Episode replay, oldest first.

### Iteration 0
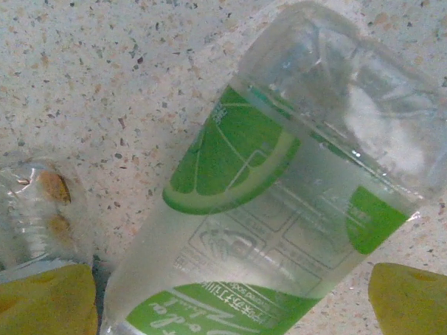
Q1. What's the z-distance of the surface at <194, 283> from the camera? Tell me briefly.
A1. 7.5 centimeters from the camera.


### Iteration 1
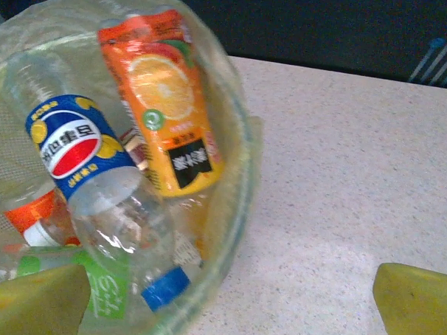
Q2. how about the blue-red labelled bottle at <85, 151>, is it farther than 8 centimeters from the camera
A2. yes

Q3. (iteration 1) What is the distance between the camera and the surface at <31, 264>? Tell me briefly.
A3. That's 20.7 centimeters.

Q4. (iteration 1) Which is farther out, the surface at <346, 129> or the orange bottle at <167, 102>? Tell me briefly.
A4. That's the surface at <346, 129>.

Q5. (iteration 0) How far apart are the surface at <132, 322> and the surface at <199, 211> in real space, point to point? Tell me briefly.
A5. Roughly 4.2 centimeters.

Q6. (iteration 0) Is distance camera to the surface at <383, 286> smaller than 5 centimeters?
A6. no

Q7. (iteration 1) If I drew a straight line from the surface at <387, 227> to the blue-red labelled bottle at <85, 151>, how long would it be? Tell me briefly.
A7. Around 42.6 centimeters.

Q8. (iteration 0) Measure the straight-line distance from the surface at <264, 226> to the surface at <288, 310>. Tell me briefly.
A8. Approximately 2.7 centimeters.

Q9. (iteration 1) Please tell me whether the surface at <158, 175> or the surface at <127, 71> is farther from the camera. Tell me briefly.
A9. I think the surface at <158, 175>.

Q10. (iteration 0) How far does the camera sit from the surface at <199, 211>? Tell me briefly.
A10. Somewhere near 7.1 centimeters.

